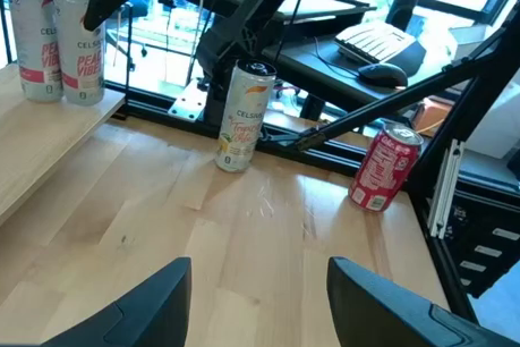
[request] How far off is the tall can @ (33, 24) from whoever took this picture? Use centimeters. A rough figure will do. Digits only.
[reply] 45
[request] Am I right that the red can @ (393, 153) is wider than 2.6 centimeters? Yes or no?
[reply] Yes.
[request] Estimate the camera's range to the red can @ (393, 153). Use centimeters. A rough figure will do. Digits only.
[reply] 49
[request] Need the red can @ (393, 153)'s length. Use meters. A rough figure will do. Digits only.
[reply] 0.13
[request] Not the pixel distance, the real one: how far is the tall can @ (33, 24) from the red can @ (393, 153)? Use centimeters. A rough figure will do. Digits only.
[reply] 49
